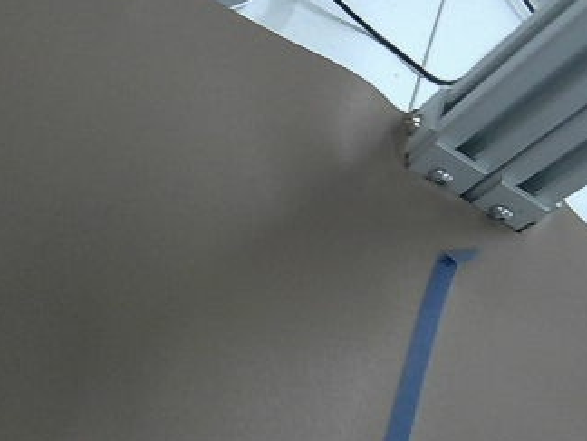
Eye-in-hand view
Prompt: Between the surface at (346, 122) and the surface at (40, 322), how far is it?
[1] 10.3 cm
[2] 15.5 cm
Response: 2

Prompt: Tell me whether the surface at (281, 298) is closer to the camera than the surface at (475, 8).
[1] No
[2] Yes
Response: 2

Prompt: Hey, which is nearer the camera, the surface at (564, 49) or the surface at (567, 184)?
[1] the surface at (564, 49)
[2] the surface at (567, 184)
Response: 1

